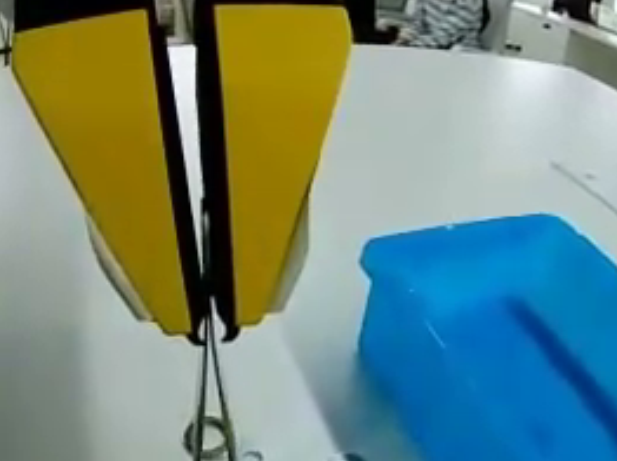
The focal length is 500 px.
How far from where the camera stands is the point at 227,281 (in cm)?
6.6

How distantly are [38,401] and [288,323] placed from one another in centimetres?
11.5

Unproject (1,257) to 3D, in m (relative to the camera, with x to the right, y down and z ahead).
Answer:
(-0.169, 0.013, 0.238)

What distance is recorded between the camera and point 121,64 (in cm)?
6.1

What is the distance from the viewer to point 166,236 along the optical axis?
0.202 feet

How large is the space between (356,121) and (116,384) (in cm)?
34.8

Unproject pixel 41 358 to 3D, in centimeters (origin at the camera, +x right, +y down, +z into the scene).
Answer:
(-11.2, 5.4, 18.4)

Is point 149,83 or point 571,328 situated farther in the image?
point 571,328

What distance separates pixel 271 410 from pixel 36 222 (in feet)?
0.630

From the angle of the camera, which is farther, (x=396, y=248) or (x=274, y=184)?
(x=396, y=248)

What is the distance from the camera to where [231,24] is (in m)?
0.066

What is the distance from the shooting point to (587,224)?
1.148ft

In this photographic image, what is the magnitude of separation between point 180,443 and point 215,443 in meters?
0.013

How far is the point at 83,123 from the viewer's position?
59 mm

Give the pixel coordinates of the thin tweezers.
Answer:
(213, 398)

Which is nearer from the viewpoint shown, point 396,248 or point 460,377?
point 460,377

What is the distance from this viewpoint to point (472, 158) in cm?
42.4

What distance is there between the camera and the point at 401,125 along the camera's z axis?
1.531 feet
